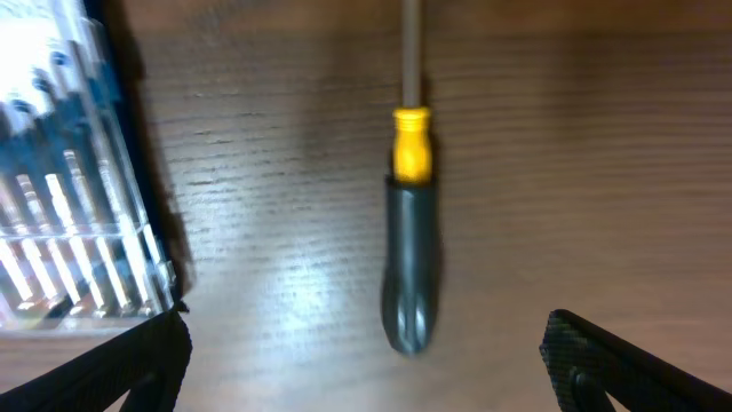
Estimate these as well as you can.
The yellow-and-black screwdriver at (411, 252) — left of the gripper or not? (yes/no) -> No.
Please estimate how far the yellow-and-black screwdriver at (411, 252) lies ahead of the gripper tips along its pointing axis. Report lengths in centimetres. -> 4.3cm.
